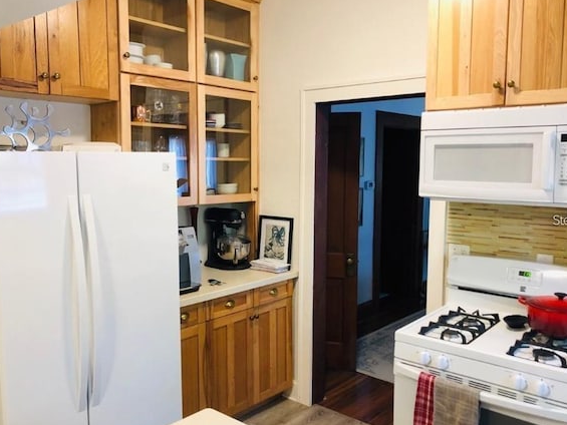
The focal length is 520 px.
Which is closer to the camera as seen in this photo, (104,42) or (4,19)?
(4,19)

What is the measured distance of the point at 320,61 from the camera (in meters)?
3.21

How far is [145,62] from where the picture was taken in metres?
2.96

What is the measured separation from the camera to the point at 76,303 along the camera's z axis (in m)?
2.06

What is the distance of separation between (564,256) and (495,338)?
549 millimetres

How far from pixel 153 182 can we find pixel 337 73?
140 centimetres

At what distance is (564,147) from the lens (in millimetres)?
1928

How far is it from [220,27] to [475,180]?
6.75ft

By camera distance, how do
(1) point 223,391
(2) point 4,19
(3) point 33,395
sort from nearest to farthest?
(2) point 4,19, (3) point 33,395, (1) point 223,391

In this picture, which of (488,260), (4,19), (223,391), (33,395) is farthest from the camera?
(223,391)

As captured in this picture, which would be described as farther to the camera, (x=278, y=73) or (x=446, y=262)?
(x=278, y=73)

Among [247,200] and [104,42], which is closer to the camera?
[104,42]

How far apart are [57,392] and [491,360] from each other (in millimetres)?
1660

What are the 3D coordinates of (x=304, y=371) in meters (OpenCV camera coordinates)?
(0.14, 1.06, 3.44)

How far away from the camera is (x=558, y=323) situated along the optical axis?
6.58ft

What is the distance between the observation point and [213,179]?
11.2 feet

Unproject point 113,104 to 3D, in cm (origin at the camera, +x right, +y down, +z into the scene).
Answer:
(-91, -58, 282)

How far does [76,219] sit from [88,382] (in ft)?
2.20

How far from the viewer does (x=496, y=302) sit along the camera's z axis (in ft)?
8.02

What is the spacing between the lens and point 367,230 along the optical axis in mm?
5108

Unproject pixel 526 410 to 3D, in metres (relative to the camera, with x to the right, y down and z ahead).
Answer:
(0.84, 0.69, 1.78)

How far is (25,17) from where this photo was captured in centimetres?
165

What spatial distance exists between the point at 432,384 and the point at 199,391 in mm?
1395
